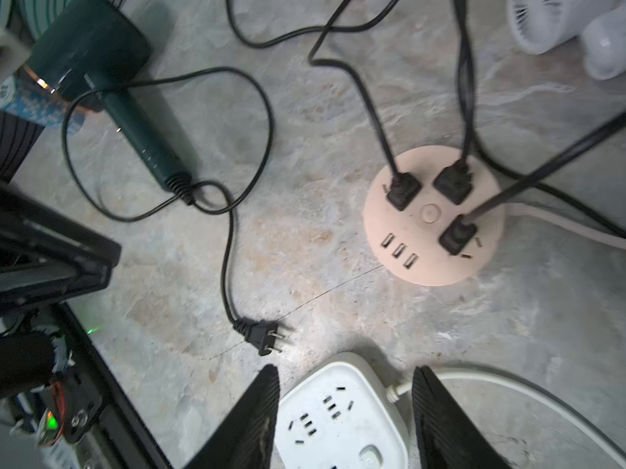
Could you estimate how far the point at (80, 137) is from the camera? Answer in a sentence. The point at (80, 137) lies at roughly 40.7cm from the camera.
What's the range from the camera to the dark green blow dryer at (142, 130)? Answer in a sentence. The depth of the dark green blow dryer at (142, 130) is 31.9cm.
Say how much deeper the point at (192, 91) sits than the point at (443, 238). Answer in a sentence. The point at (192, 91) is farther from the camera than the point at (443, 238) by 15.2cm.
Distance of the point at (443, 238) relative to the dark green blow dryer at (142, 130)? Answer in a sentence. The 3D distance between the dark green blow dryer at (142, 130) and the point at (443, 238) comes to 33.7cm.
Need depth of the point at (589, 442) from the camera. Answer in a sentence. Measured from the camera, the point at (589, 442) is 17.7cm away.
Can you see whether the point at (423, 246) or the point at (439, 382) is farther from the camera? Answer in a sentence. Comparing how far the point at (423, 246) and the point at (439, 382) are from the camera, the farther is the point at (423, 246).
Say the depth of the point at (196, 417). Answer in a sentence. In camera coordinates, the point at (196, 417) has a depth of 29.3cm.
